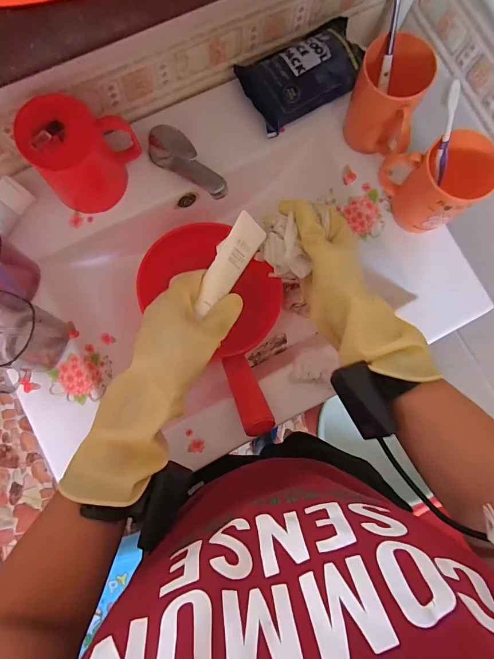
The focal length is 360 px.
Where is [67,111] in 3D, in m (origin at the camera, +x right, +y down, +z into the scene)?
(-0.190, -0.230, 0.379)

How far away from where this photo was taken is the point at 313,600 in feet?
0.660

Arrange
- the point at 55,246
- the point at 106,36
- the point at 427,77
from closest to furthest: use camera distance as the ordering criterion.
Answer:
1. the point at 106,36
2. the point at 427,77
3. the point at 55,246

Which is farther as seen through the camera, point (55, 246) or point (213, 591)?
point (55, 246)

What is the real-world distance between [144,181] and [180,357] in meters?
0.296

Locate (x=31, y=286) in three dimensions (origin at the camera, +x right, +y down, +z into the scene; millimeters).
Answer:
(-274, -54, 457)

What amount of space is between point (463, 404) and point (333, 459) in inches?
15.15

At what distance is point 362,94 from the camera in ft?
1.414

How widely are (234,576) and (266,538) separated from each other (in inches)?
1.35

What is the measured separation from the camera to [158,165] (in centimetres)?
49.0

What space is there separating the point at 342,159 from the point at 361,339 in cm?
31.0

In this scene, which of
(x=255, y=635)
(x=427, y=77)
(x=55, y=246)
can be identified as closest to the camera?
(x=255, y=635)

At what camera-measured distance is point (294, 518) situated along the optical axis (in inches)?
9.96

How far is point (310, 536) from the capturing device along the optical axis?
23.2 cm

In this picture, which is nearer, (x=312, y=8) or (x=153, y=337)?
(x=153, y=337)

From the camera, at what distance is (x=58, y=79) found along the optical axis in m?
0.395

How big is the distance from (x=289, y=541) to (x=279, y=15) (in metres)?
0.584

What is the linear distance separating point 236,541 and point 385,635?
98 mm

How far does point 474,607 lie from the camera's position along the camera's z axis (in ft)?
0.576

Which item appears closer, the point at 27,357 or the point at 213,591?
the point at 213,591

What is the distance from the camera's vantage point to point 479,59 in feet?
1.567

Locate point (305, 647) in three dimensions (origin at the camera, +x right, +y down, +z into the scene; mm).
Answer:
(30, 163, 184)

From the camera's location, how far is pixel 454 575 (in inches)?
7.75
